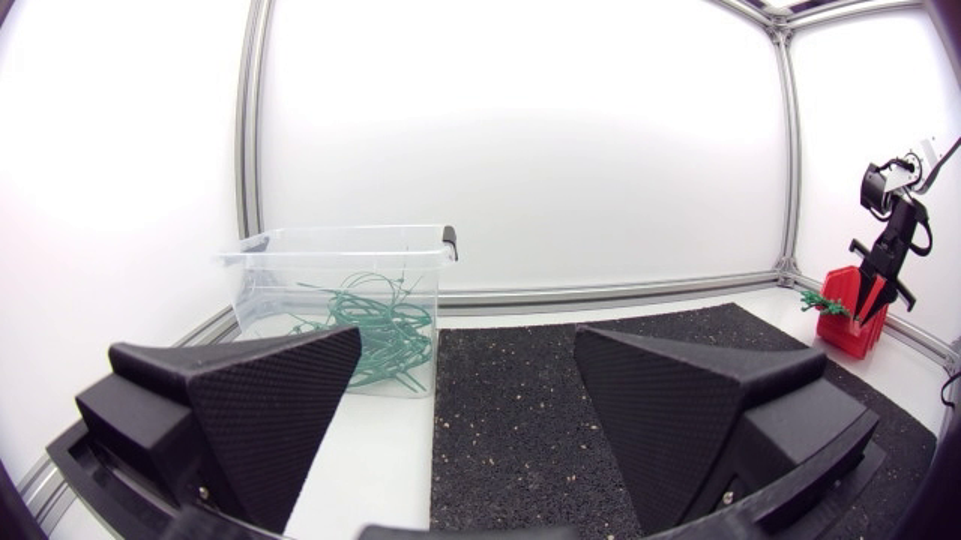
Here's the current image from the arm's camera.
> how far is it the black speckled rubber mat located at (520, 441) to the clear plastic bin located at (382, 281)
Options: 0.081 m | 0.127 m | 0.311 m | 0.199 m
0.199 m
